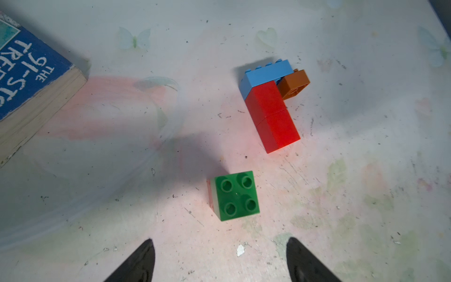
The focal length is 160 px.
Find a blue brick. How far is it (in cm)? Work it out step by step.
Location: (273, 72)
Edges: (239, 88), (289, 63)
Size in pixels = sqrt((289 - 239)**2 + (88 - 63)**2) = 56 px
Physical size ~ 7.0 cm
Distance = focal length * physical size / size in pixels = 160 * 7.0 / 56 = 20.0 cm
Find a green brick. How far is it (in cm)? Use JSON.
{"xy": [232, 192], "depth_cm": 12.3}
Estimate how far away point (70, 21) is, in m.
0.202
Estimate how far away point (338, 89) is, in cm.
25.2
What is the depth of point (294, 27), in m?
0.260
